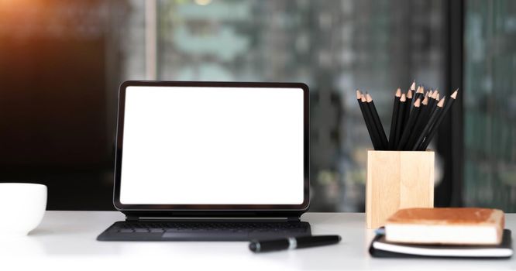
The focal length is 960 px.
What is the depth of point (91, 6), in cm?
179.2
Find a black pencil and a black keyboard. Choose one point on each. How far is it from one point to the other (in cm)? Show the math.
Black pencil: pixel (394, 119), depth ≈ 139.1 cm
Black keyboard: pixel (204, 230), depth ≈ 130.7 cm
Gap across the image ≈ 31.1 cm
Depth gap = 139.1 - 130.7 = 8.4 cm
Distance = √(gap across the image² + depth gap²) = √(31.1² + 8.4²) = 32.2 cm
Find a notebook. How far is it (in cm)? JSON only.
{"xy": [440, 249], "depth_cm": 115.8}
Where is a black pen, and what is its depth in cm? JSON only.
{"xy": [292, 243], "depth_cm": 120.1}
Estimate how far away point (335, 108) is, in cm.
182.7
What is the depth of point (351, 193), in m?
1.831
